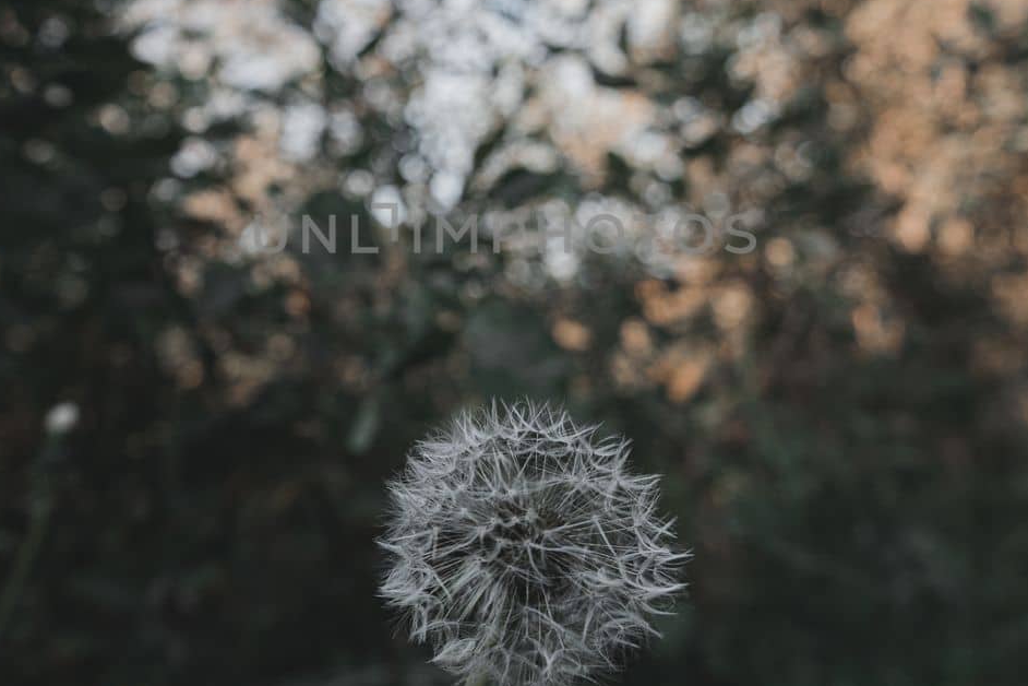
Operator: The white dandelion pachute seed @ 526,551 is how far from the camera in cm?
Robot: approx. 16.7 centimetres
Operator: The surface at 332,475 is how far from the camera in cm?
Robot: approx. 34.3 centimetres
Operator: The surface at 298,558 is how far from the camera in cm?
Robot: approx. 36.5 centimetres
